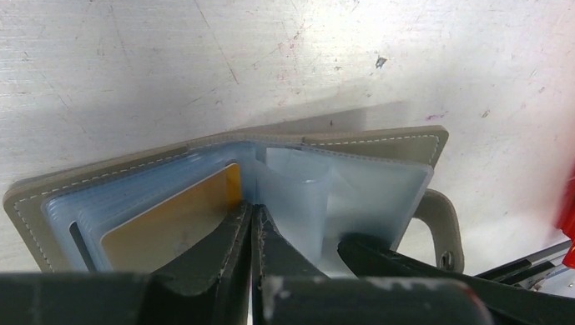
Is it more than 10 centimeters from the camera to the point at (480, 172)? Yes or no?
yes
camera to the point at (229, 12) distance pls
approximately 10.8 centimeters
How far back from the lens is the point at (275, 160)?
approximately 13.4 centimeters
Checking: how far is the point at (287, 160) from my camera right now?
approximately 13.3 centimeters
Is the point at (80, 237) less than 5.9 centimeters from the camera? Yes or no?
no
